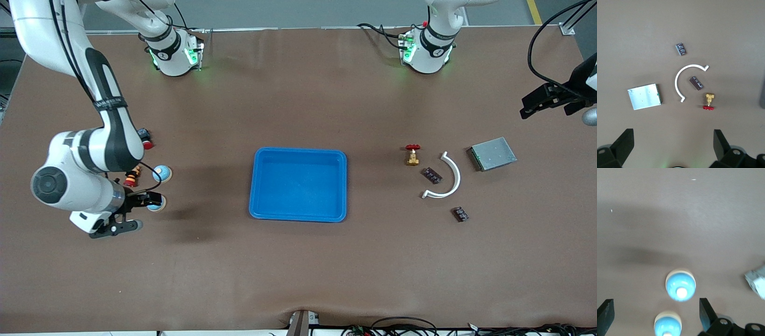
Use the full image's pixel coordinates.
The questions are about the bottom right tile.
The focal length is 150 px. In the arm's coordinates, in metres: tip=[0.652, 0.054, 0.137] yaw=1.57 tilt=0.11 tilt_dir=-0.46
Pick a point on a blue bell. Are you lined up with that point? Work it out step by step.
Blue bell: pixel (667, 326)
Spot straight below the gripper: (663, 262)
Offset right in the image ≈ 0.008 m
Offset up in the image ≈ -0.133 m
Image right, in the arm's axes = (cos(yaw), sin(yaw)) = (cos(1.57), sin(1.57)) = (0.001, 1.000)
Image up, in the arm's axes = (-sin(yaw), cos(yaw)) = (-1.000, 0.001)
Move = offset right × image right + offset up × image up = 0.008 × (0.001, 1.000) + (-0.133) × (-1.000, 0.001) = (0.133, 0.008) m
Goal = tip + move = (0.652, 0.054) + (0.133, 0.008) = (0.785, 0.062) m
Distance to move = √(0.133² + 0.008²) = 0.133 m
Lined up (within 0.02 m)? 0.133 ≥ 0.02, so no
